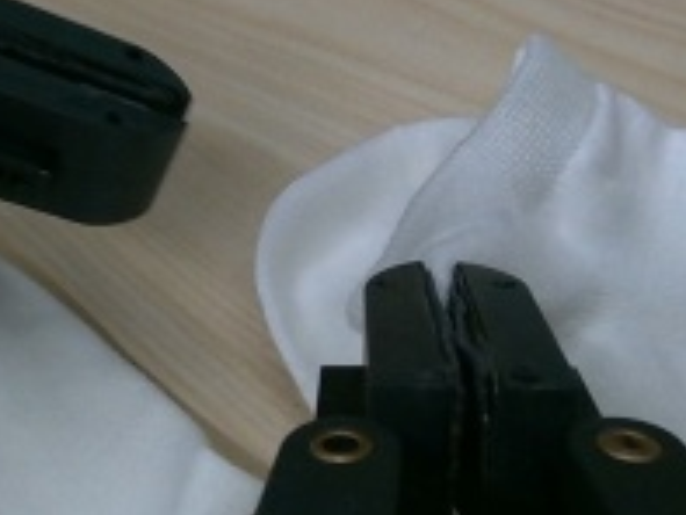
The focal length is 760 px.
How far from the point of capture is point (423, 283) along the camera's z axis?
92 mm

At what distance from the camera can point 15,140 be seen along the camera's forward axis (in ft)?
0.383

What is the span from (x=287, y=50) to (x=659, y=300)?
0.418 ft

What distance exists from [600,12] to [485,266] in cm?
11.1

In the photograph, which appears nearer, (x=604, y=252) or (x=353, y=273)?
(x=604, y=252)

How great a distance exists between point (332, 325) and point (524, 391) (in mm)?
67

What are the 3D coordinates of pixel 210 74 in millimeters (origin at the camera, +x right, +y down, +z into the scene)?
(-35, -48, 203)

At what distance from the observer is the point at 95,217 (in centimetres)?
12.7

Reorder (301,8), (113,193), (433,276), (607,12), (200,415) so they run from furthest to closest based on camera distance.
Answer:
1. (301,8)
2. (607,12)
3. (200,415)
4. (113,193)
5. (433,276)

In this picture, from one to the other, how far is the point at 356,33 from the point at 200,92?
1.73 inches

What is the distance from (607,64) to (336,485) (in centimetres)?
14.3

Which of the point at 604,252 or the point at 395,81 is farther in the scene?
the point at 395,81

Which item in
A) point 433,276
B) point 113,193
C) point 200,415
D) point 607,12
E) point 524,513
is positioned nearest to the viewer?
point 524,513

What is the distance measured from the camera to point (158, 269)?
6.75 inches

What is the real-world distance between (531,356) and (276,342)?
0.251ft

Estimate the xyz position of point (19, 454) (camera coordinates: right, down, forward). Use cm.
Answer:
(-6.5, 4.0, 15.4)

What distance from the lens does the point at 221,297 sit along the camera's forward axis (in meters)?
0.164

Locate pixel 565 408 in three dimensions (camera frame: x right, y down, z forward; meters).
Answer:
(0.021, 0.014, 0.071)

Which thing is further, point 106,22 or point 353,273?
point 106,22

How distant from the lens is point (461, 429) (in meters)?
0.078

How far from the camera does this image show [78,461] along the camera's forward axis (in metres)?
0.149

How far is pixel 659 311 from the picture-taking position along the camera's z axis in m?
0.106

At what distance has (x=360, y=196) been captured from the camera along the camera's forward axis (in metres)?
0.145
